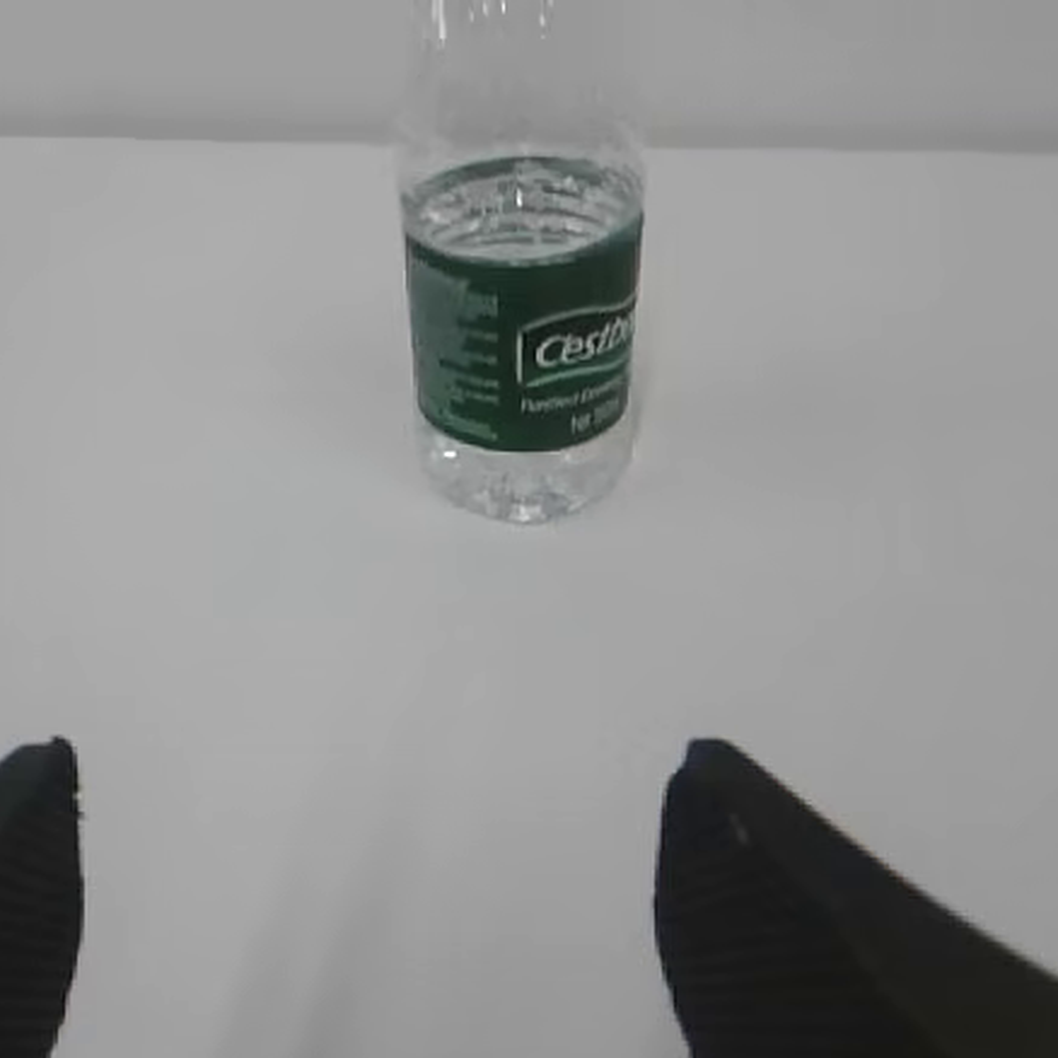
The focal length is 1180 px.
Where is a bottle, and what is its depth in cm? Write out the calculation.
Position in the image: (515, 134)
Endpoints: (407, 262), (638, 262)
Apparent size = 638 - 407 = 231 px
Real size: about 5.7 cm
Depth = focal length * real size / apparent size = 1180 * 5.7 / 231 = 29.1 cm
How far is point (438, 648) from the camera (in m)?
0.301
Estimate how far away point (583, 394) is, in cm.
30.7
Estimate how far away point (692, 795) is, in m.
0.108
